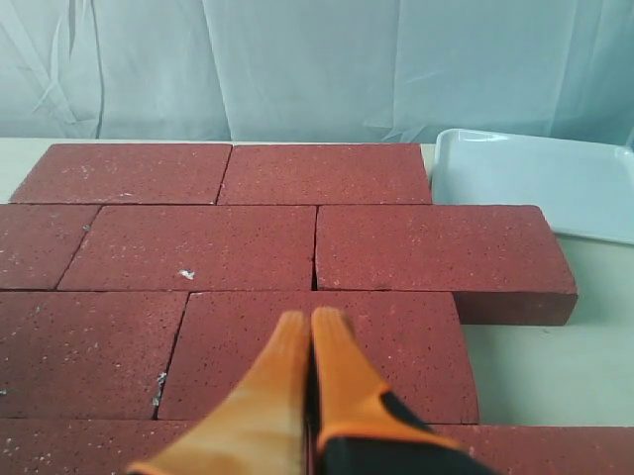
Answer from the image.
(1) Give me the depth of the spot at pixel (451, 270). I need it in millimeters. Leave out the unit.
Solution: 456
(2) Answer this for the image: the spot at pixel (318, 292) closer to the camera than the spot at pixel (140, 53)? Return a boolean.
Solution: True
(3) How far off is the spot at pixel (15, 174) from whoever took this picture? I need it in millimeters. Leave out the unit.
Solution: 680
